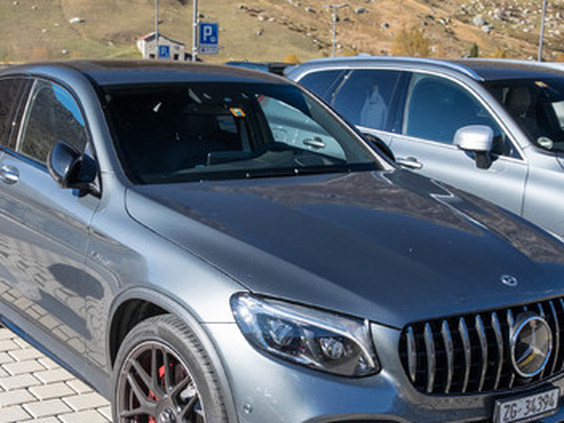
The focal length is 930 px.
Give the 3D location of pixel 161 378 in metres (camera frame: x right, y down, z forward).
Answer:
(-0.48, 0.66, 3.63)

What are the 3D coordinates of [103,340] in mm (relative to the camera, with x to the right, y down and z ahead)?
(-772, 557, 3945)

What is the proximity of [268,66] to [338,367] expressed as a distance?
34.4 feet

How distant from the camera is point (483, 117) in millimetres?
6489

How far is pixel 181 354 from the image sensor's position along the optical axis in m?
3.38

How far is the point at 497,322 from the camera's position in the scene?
3392mm

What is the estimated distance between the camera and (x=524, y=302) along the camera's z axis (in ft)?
11.5

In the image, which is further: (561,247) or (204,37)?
(204,37)

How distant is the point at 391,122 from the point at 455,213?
2.92m

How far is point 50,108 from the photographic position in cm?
478

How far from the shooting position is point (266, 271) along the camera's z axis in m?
3.33

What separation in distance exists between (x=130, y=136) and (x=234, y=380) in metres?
1.59

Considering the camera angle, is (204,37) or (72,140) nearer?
(72,140)

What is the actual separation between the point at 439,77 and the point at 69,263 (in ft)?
11.9

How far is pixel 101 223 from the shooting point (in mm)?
3998

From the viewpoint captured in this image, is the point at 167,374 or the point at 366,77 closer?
the point at 167,374

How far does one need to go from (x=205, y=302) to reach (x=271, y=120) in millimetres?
1831

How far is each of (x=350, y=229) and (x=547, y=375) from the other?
94 centimetres

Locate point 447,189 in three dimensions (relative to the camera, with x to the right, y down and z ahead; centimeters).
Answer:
(85, -11, 481)

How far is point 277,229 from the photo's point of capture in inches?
146

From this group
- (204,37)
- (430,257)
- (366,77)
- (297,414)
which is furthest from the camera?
(204,37)

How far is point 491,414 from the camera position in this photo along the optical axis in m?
3.35

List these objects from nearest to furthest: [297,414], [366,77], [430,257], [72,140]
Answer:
1. [297,414]
2. [430,257]
3. [72,140]
4. [366,77]
